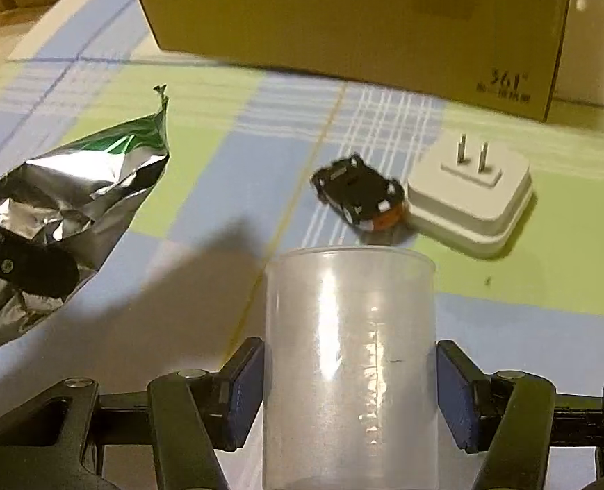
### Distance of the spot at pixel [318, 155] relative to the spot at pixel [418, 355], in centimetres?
22.4 cm

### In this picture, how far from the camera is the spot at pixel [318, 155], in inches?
13.1 in

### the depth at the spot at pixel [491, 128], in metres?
0.322 m

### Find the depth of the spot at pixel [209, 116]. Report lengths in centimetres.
37.6 cm

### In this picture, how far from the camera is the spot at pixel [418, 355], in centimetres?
12.8 cm

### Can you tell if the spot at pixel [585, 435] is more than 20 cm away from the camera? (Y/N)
N

